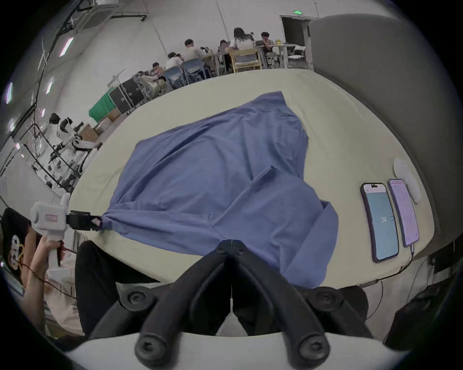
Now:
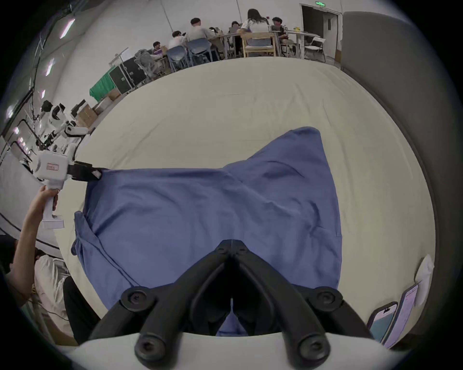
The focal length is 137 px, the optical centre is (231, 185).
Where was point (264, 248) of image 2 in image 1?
[259, 147]
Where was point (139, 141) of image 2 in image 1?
[168, 127]
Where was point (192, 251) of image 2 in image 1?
[219, 157]
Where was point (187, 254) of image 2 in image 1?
[216, 160]
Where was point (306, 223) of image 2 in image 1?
[280, 137]
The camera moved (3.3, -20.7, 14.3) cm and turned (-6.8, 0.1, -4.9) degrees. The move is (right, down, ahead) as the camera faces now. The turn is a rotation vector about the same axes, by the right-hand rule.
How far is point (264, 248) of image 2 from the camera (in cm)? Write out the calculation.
Same point in image 1: (259, 147)
Lens distortion: too large to triangulate
Depth by eye ≈ 16.5 cm
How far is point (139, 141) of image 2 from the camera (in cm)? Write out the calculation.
Same point in image 1: (168, 127)
Lens distortion: too large to triangulate
Depth by eye ≈ 36.0 cm
